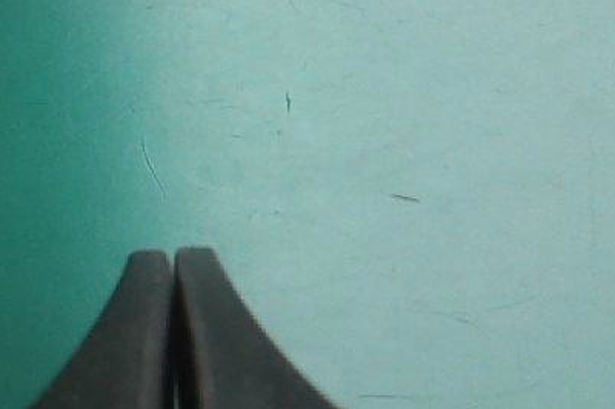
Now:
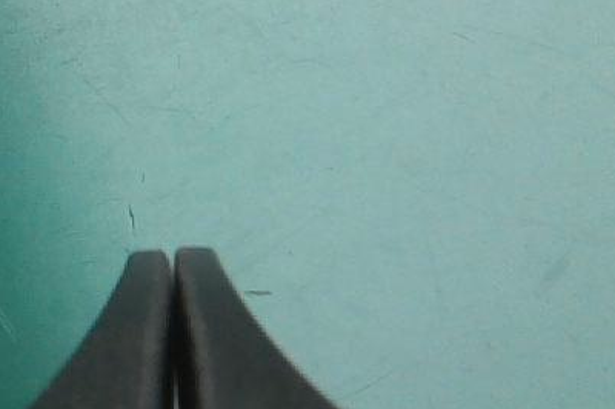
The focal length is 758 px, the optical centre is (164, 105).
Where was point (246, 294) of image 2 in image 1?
[393, 197]
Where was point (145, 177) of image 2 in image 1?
[307, 66]
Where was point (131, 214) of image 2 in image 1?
[288, 99]
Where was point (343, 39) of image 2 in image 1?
out of view
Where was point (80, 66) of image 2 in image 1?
out of view
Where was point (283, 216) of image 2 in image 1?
[443, 129]
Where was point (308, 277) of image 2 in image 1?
[459, 193]
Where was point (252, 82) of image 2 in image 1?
out of view
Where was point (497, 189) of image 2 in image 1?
out of view
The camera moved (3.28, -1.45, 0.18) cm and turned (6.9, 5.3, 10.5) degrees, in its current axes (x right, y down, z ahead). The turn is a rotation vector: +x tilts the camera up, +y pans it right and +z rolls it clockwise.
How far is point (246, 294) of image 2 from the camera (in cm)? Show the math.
Match in image 1: (393, 197)
Lens distortion: small
With the camera's turn undone = (393, 197) rotated by (-6.9, -5.3, -10.5) degrees = (343, 250)
Parallax in x = 343 - 246 = 97 px
Pixels from centre = 343 - 164 = 179 px
Depth = (focal length * move right - pixels from centre * move ahead) / parallax = (758 * 3.28 - 179 * 0.18) / 97 = (2486.24 - 32.22) / 97 = 2454.02 / 97 = 25.3 cm
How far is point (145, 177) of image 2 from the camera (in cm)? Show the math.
Match in image 1: (307, 66)
Lens distortion: small
With the camera's turn undone = (307, 66) rotated by (-6.9, -5.3, -10.5) degrees = (235, 138)
Parallax in x = 235 - 145 = 90 px
Pixels from centre = 235 - 164 = 71 px
Depth = (focal length * move right - pixels from centre * move ahead) / parallax = (758 * 3.28 - 71 * 0.18) / 90 = (2486.24 - 12.78) / 90 = 2473.46 / 90 = 27.5 cm
